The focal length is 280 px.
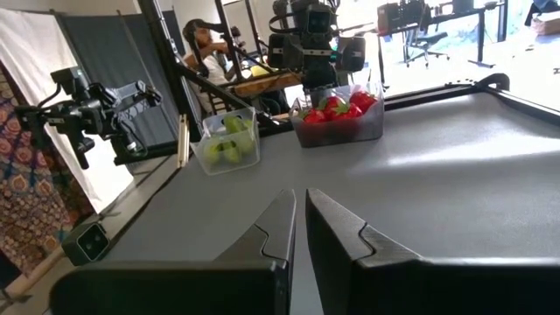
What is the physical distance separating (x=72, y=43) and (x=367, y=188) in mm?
3028

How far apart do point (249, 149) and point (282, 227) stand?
56.4 cm

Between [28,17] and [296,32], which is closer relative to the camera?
[296,32]

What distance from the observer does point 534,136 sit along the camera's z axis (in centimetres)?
43.1

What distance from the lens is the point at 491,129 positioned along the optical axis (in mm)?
487

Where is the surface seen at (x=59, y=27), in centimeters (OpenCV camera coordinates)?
(-194.6, -114.7, 245.4)

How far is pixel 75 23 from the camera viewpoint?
8.152ft

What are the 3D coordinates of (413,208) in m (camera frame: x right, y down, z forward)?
(0.168, 0.064, 0.355)

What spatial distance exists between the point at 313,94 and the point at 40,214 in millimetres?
2344

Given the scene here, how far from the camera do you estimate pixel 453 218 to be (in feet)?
1.062

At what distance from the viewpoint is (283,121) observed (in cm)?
80.8

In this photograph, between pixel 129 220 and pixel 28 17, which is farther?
pixel 28 17

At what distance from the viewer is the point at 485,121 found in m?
0.522

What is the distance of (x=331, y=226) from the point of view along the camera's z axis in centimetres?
7.4

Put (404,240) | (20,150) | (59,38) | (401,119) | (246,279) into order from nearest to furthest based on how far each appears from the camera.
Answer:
(246,279) → (404,240) → (401,119) → (20,150) → (59,38)

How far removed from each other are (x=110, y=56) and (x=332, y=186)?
10.011 feet

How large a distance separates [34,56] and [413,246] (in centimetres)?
293.9

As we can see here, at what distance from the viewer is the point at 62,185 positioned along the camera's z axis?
2.222 m

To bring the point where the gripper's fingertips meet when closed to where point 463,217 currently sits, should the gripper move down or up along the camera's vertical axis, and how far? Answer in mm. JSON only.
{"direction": "down", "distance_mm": 50}

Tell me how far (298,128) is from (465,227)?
1.273 ft

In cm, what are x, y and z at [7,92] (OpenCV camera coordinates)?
(-193.7, -46.6, 198.4)

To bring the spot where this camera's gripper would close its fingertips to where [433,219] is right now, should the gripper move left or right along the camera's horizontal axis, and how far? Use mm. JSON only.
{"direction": "right", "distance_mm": 169}

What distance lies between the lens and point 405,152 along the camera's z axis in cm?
48.9

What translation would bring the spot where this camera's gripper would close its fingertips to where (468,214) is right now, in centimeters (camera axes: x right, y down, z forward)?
(20.7, 4.7, 21.4)

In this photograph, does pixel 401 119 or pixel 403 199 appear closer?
pixel 403 199

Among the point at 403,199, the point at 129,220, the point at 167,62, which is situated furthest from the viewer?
the point at 167,62

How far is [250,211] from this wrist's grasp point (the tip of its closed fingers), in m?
0.348
